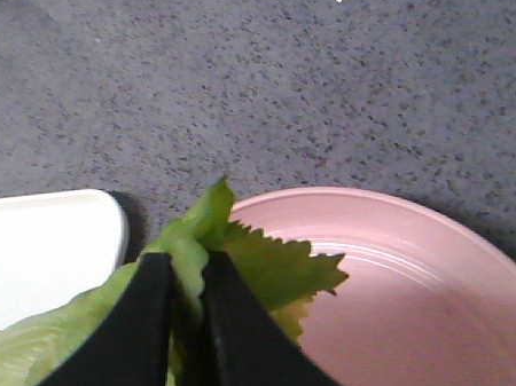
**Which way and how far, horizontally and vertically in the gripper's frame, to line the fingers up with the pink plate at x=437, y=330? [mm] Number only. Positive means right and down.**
(+91, +64)

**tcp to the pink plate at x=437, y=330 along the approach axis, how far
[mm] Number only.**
68

